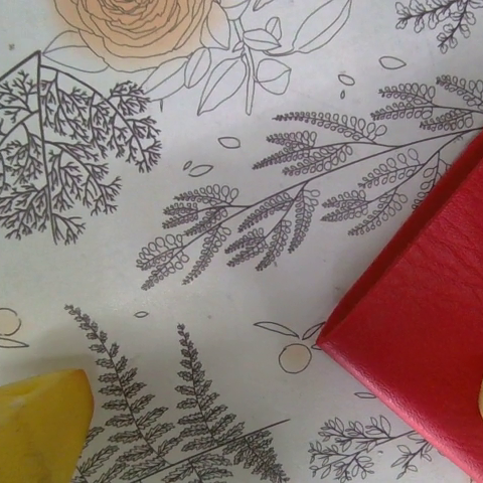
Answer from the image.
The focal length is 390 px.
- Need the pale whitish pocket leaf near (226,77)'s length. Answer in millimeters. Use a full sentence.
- At full length, the pale whitish pocket leaf near (226,77) measures close to 16 millimeters.
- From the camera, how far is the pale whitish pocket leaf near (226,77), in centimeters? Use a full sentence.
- Relative to the camera, the pale whitish pocket leaf near (226,77) sits at a depth of 10.0 centimeters.
